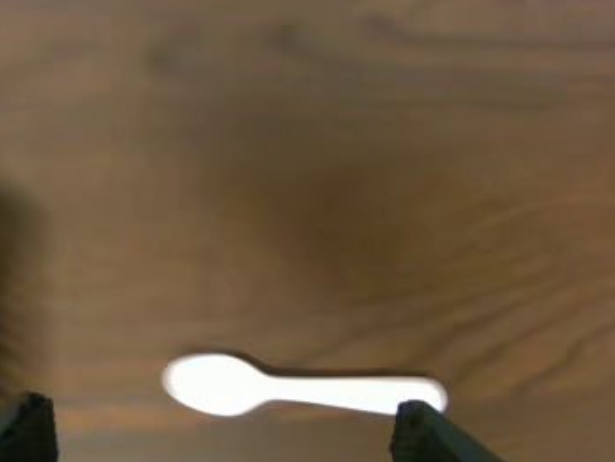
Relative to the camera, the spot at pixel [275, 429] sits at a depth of 33.4 centimetres.
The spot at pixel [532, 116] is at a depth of 43.3 centimetres.
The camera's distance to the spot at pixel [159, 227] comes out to 36.2 centimetres.
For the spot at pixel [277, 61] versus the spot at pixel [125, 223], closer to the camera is the spot at pixel [125, 223].
